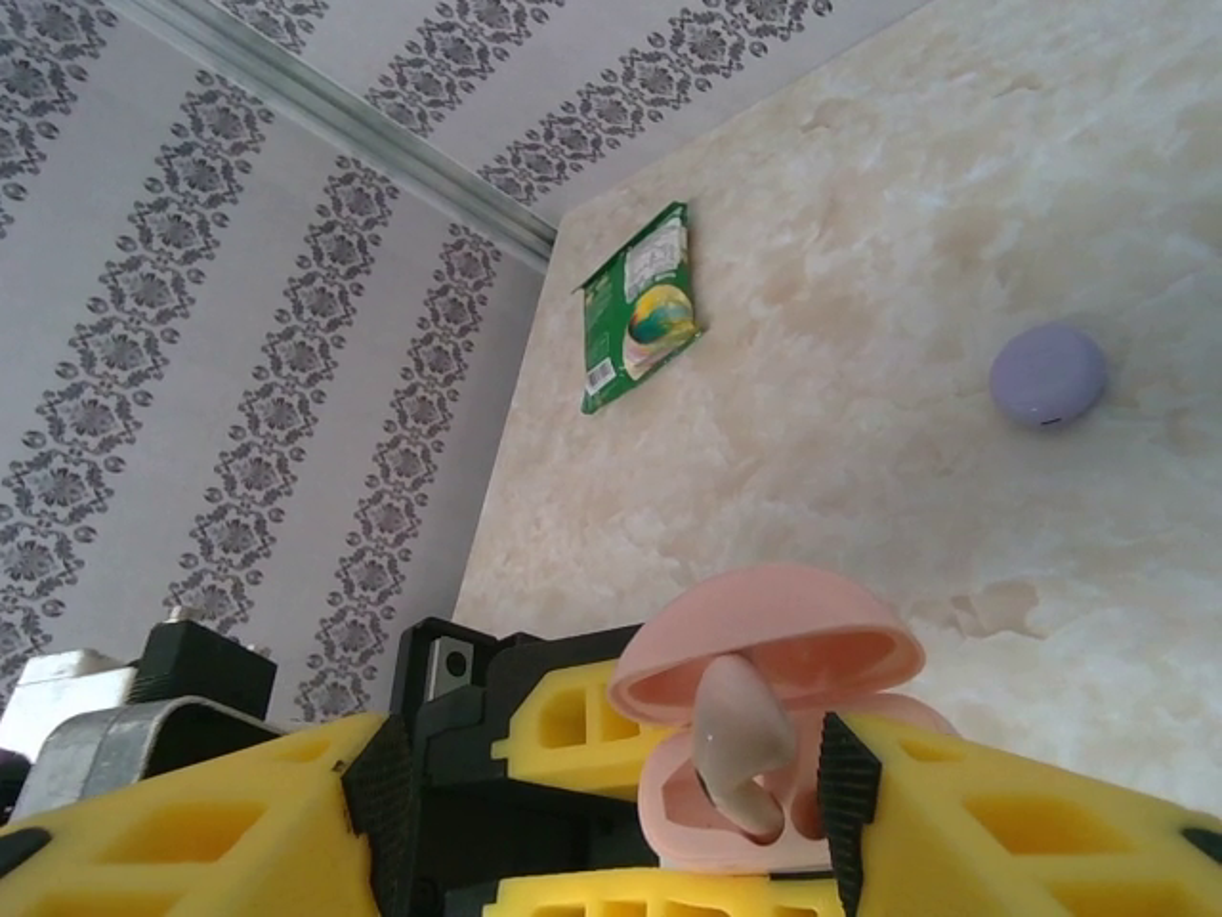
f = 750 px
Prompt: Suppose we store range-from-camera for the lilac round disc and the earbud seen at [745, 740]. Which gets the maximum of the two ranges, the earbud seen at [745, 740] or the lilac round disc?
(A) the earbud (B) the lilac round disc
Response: (B) the lilac round disc

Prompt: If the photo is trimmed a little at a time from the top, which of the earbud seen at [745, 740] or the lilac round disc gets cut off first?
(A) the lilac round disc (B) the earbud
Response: (A) the lilac round disc

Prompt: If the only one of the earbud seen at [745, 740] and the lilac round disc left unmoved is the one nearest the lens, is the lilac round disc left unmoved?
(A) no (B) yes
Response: (A) no

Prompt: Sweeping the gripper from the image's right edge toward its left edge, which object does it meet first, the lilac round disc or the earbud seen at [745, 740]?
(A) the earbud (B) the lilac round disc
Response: (B) the lilac round disc

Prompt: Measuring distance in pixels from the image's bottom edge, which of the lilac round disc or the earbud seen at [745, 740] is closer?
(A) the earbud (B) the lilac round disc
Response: (A) the earbud

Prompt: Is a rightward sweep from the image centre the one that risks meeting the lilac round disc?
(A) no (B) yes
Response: (B) yes

